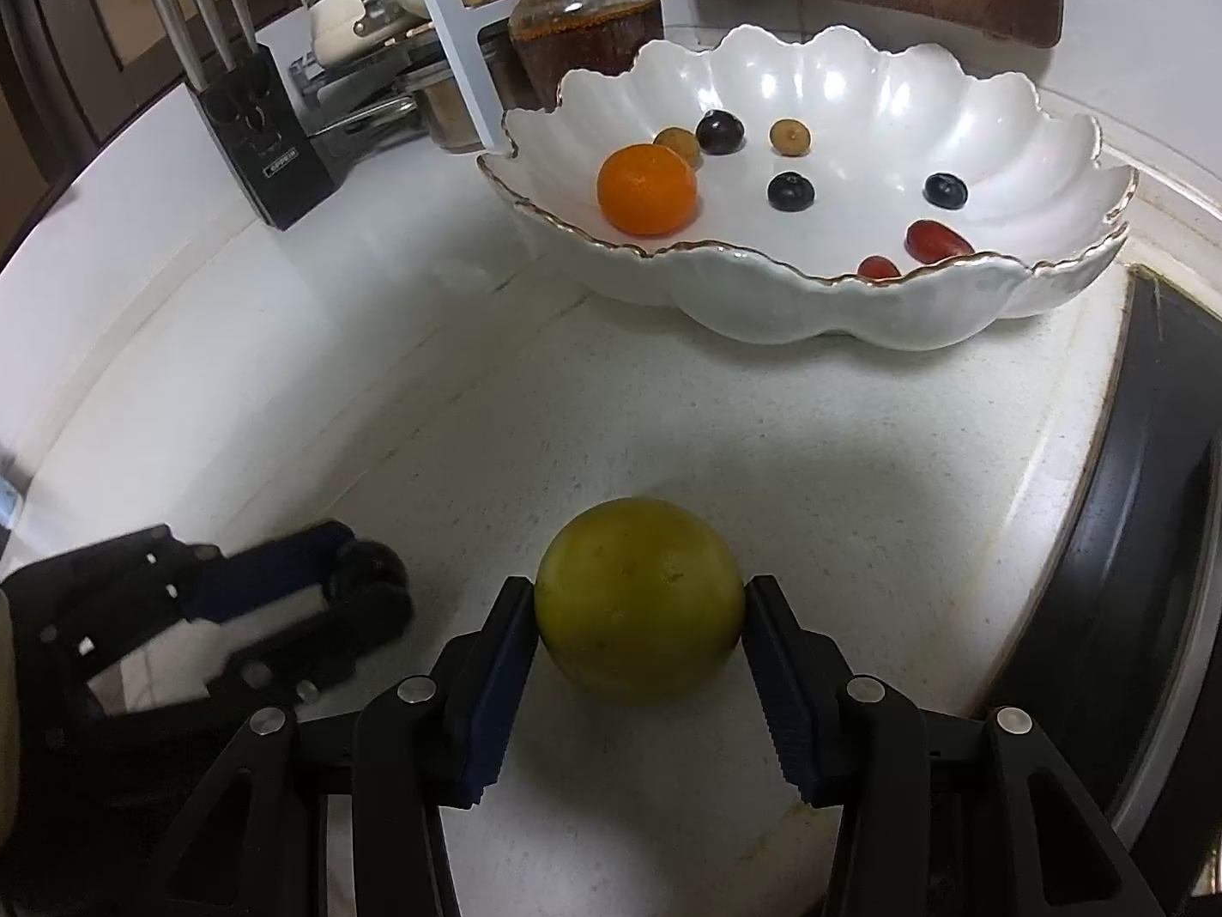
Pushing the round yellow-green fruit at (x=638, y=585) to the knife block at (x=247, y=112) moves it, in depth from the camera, farther
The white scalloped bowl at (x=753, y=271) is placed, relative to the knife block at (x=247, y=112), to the right in this shot.
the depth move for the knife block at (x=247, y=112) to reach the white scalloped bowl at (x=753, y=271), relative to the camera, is closer
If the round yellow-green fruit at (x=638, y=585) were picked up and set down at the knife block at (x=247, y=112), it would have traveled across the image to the left.
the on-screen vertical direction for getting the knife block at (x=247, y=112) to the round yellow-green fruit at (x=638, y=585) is down
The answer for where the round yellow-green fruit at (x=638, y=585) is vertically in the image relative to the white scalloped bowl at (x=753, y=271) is down.
